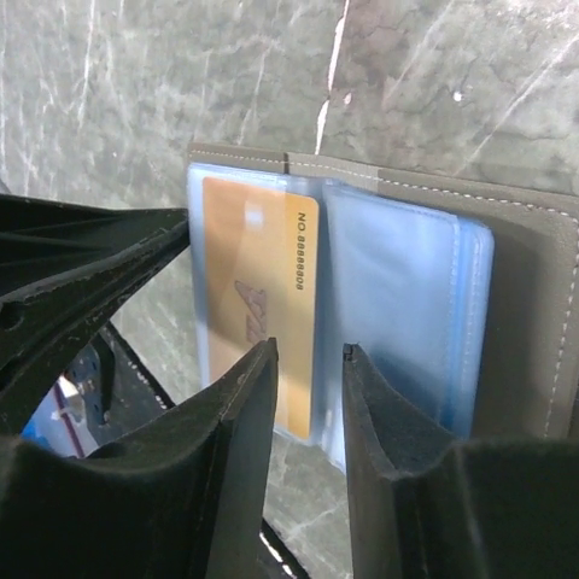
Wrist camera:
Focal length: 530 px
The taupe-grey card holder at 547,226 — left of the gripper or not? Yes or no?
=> no
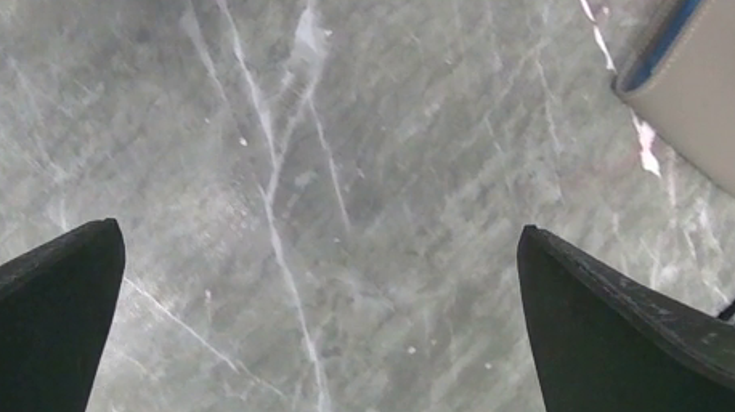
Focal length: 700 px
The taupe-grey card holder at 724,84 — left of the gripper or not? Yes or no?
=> no
